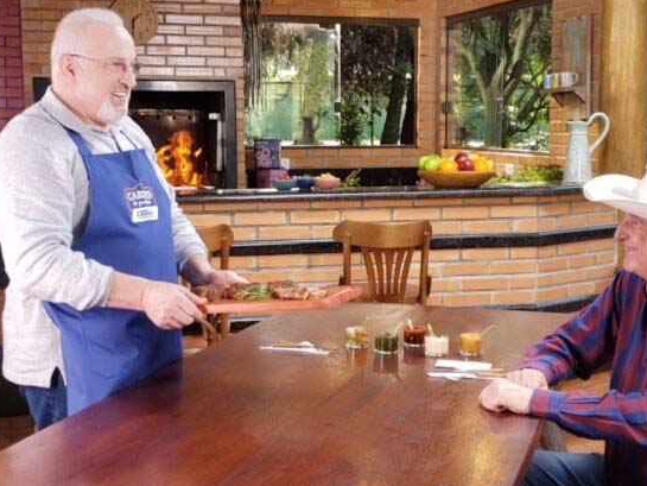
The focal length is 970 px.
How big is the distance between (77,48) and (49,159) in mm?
265

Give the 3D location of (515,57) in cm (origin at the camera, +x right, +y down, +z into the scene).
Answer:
(145, -140, 727)

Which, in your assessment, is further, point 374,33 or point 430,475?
point 374,33

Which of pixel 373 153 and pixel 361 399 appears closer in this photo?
pixel 361 399

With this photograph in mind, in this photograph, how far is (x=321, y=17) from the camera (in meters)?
8.53

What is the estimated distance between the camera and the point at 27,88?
690cm

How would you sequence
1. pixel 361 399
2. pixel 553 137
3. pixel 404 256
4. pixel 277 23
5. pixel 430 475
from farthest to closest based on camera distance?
pixel 277 23 → pixel 553 137 → pixel 404 256 → pixel 361 399 → pixel 430 475

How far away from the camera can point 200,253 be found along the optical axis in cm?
274

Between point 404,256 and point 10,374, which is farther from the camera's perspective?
point 404,256

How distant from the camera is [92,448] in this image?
182 cm

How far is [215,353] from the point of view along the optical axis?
2.60 m

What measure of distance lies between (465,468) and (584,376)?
36.0 inches

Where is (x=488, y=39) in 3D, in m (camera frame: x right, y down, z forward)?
(1.33, -1.64, 7.81)

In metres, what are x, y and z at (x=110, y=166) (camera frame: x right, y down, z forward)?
(-0.51, -0.18, 2.35)

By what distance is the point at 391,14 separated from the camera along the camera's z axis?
28.5 ft

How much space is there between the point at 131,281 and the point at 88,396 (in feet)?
1.07

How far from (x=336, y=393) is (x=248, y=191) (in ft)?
8.75

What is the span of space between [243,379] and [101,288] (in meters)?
0.42

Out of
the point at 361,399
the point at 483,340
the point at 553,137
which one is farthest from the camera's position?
the point at 553,137

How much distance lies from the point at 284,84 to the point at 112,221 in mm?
6343

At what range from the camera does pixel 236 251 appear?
462 cm

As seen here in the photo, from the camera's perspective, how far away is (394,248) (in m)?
4.24

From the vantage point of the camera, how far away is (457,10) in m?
8.22
